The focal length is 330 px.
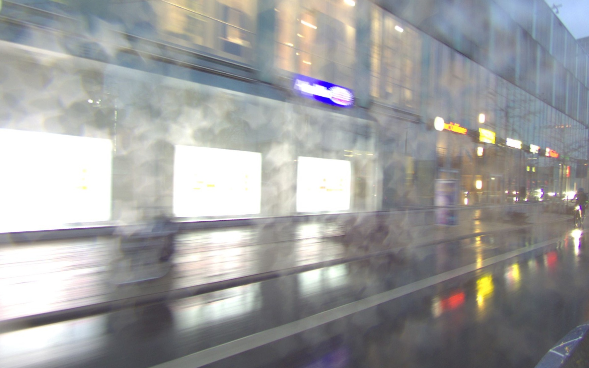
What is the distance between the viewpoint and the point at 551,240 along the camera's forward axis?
966 centimetres

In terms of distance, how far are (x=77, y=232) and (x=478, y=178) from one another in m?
21.9

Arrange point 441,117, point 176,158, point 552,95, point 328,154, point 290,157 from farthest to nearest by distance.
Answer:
point 552,95
point 441,117
point 328,154
point 290,157
point 176,158

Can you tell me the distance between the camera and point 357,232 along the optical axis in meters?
8.38

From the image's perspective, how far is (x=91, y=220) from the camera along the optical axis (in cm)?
802

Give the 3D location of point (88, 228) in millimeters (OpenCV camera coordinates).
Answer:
(-4945, 1027, 7971)

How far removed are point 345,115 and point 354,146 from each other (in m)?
5.31

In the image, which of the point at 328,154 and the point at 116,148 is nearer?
the point at 116,148

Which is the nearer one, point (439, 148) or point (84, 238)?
point (84, 238)

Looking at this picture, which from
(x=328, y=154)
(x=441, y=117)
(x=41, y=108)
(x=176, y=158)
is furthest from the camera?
(x=441, y=117)

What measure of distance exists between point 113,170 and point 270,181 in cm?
1620

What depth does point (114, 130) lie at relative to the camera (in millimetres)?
8289

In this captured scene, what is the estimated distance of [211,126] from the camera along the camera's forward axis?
10.1 meters

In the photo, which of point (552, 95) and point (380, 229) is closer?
point (380, 229)

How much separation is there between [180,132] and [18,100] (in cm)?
375

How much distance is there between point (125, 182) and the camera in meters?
8.53

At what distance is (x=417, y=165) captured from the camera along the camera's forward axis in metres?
17.0

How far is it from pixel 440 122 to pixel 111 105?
51.1 feet

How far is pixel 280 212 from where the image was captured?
459 inches

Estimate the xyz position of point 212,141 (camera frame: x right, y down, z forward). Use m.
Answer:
(-2.51, -1.25, 10.23)

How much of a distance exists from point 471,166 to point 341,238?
18.2 meters

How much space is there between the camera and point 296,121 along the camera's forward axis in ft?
39.6

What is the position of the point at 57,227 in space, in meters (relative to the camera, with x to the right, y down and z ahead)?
(-5.45, 0.97, 7.60)
